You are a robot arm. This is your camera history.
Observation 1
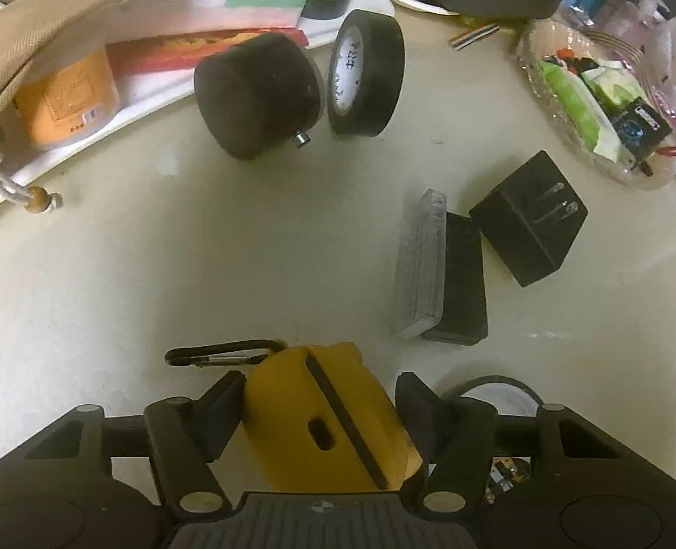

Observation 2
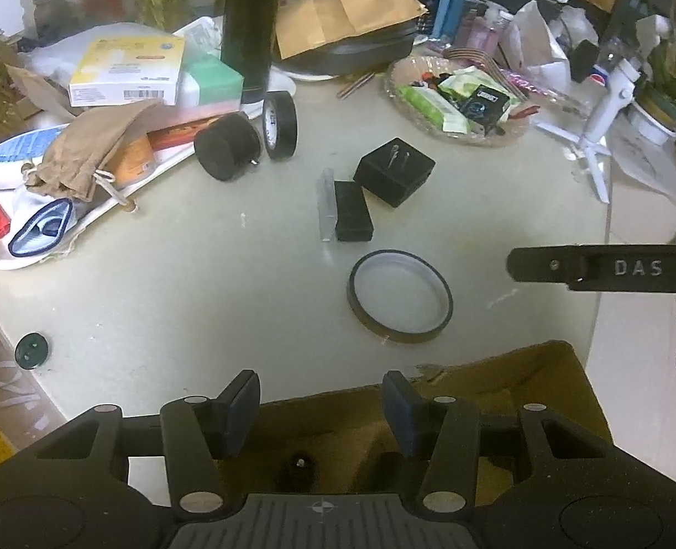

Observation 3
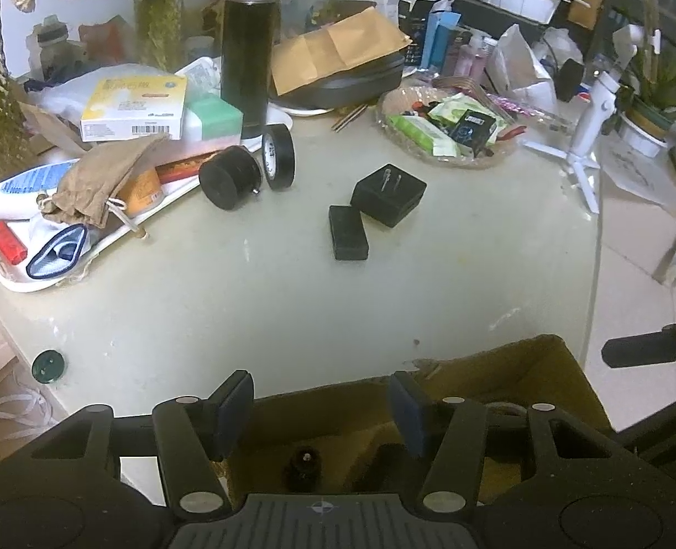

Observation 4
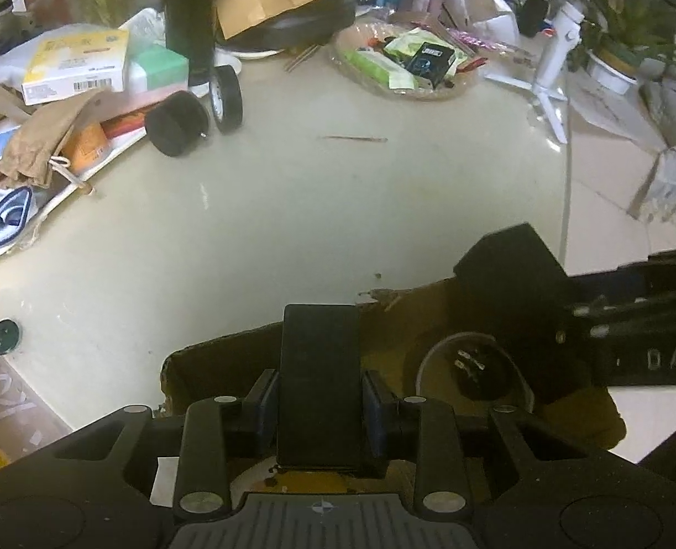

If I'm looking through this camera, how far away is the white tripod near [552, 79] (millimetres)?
550
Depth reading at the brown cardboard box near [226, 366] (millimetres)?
196
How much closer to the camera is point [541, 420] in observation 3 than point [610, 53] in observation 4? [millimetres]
1121
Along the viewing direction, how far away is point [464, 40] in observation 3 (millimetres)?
724
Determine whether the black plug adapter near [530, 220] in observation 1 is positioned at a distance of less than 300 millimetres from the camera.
Yep
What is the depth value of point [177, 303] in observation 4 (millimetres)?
288
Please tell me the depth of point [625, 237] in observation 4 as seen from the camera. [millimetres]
1149
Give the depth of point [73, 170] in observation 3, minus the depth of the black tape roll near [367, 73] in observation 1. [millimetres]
145
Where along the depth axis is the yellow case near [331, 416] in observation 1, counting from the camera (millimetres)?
125
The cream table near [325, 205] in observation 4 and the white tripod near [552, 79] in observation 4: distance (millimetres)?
481
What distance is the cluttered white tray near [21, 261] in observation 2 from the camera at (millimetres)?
263
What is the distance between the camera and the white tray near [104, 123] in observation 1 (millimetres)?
166
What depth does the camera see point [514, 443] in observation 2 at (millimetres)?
86
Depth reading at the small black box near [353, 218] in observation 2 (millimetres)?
369
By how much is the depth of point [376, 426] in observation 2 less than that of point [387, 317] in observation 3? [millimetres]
90
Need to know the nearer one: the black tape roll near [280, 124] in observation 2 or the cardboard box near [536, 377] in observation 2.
cardboard box
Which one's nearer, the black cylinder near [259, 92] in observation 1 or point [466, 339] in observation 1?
black cylinder near [259, 92] in observation 1
